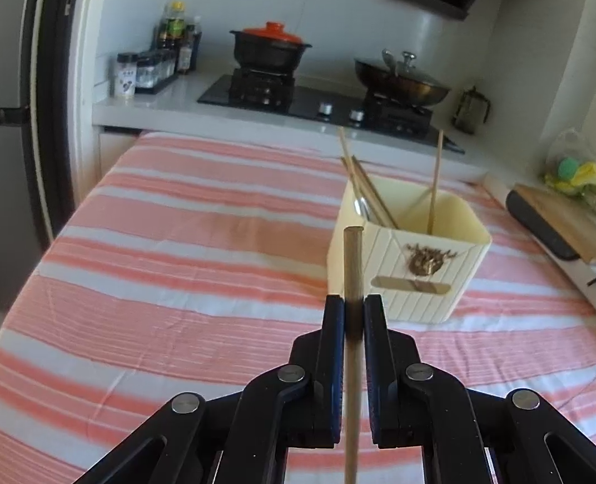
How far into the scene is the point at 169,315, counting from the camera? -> 13 in.
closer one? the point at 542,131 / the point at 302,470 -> The point at 302,470.
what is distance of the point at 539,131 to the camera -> 34 in.
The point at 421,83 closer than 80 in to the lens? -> Yes.
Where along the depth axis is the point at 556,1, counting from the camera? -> 27 in.
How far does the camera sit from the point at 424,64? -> 46 in.
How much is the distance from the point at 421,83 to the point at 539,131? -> 17 in.
